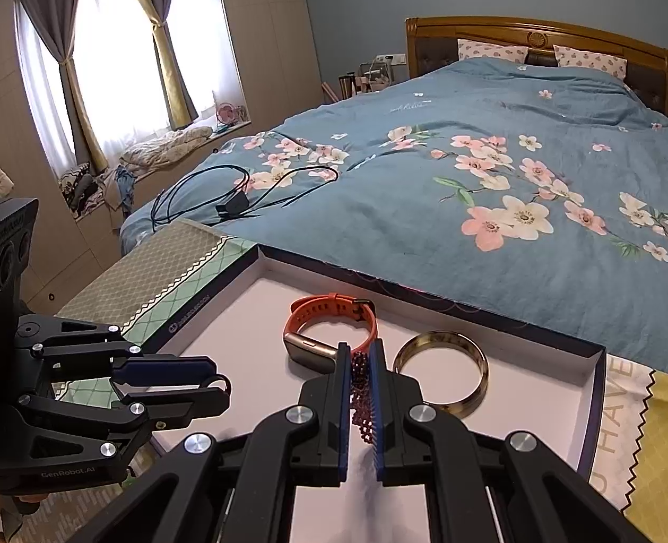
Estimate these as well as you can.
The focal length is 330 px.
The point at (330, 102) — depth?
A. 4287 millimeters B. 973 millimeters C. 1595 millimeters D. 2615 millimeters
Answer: D. 2615 millimeters
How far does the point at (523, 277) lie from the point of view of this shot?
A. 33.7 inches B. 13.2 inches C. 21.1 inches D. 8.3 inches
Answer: B. 13.2 inches
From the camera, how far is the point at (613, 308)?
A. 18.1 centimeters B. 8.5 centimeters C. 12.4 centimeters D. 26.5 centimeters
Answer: D. 26.5 centimeters
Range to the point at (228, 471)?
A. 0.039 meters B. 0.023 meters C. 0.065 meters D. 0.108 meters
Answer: C. 0.065 meters
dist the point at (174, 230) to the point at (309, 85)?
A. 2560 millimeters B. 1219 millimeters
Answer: A. 2560 millimeters
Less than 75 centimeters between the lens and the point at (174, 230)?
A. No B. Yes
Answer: B. Yes
